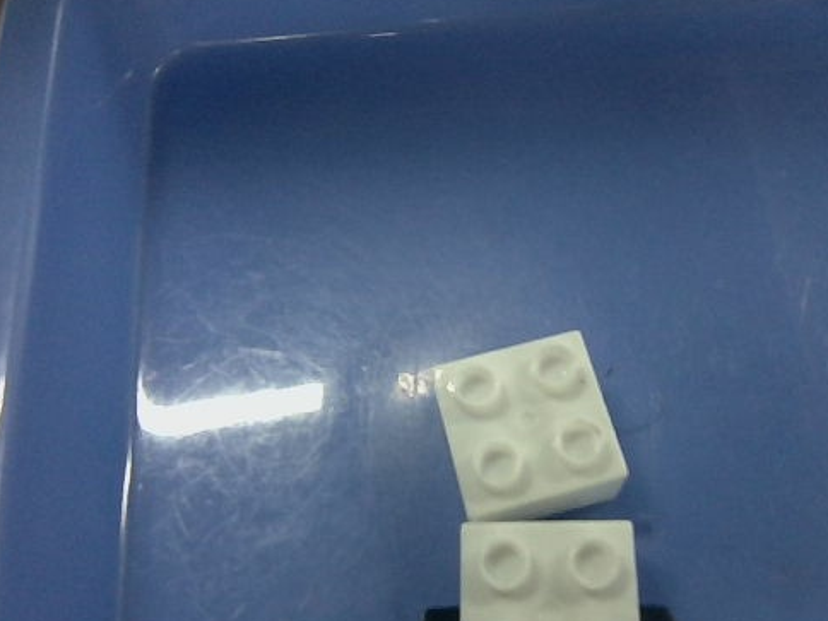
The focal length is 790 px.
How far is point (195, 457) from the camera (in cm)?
17.5
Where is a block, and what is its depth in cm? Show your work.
Location: (550, 603)
Edges: (460, 615), (636, 613)
Size in the image = √((636 − 460)² + (615 − 613)²) = 176 px
Real size ≈ 3.2 cm
Distance from the camera = focal length × real size / size in the image = 790 × 3.2 / 176 = 14.4 cm
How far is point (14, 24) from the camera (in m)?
0.182
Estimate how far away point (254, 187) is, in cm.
20.3
